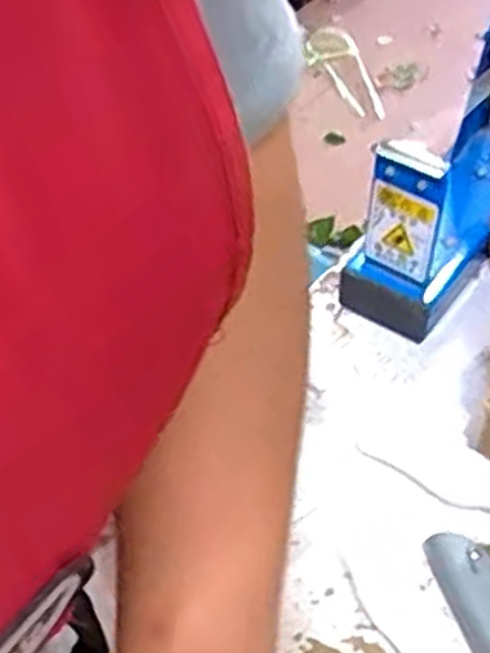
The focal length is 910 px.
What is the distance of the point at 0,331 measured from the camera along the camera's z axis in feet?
0.469

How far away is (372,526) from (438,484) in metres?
0.043

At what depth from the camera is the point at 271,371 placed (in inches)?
11.95

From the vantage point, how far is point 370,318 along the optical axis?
55.6 centimetres

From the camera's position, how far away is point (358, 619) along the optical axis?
42.2 cm

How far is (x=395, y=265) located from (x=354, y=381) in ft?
0.235

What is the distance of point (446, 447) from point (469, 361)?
8.8 centimetres

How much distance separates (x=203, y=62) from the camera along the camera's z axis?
0.180 meters

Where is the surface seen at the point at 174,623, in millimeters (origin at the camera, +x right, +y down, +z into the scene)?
(-22, 92, 281)

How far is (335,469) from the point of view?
0.474 m

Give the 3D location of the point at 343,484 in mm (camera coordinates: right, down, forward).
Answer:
(51, 82, 467)

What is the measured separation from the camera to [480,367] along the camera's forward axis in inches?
21.55

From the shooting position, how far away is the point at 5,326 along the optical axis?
14.4 cm

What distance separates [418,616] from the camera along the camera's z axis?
42.8 centimetres

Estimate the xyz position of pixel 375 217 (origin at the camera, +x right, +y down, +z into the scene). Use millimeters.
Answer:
(74, -61, 515)
